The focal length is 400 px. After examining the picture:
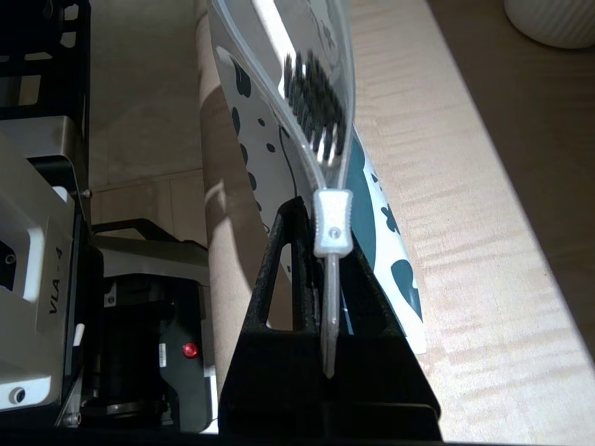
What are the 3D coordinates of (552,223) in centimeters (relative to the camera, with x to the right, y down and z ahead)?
(16.1, 0.0, 26.2)

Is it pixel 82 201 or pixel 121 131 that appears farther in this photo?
pixel 121 131

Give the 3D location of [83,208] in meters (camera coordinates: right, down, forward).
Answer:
(-0.226, -0.015, 0.407)

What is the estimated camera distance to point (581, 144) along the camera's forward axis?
292mm

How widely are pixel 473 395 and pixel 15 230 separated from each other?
0.34 metres

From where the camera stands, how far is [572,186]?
0.28 metres

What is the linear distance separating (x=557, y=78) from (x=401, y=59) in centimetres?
12.0

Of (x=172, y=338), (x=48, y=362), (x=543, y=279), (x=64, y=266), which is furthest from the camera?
(x=172, y=338)

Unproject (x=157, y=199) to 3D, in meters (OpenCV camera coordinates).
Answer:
(-0.353, -0.058, 0.979)

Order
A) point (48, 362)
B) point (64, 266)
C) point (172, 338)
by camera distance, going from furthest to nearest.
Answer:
point (172, 338) > point (64, 266) > point (48, 362)

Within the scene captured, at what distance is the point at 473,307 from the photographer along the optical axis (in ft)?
0.76

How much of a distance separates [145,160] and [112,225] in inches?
12.72

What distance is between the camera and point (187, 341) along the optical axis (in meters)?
0.72

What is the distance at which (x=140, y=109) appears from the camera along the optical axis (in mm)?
1139

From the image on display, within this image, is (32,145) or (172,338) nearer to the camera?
(32,145)

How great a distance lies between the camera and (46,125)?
0.40 metres

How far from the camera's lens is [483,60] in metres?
0.33

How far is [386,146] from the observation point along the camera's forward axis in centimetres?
28.7

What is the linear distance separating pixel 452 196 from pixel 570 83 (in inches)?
5.91

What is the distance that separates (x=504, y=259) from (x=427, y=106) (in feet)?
0.42

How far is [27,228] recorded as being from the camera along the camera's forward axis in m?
0.31

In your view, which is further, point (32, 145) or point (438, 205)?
point (32, 145)

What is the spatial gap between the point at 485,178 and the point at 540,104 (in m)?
0.09
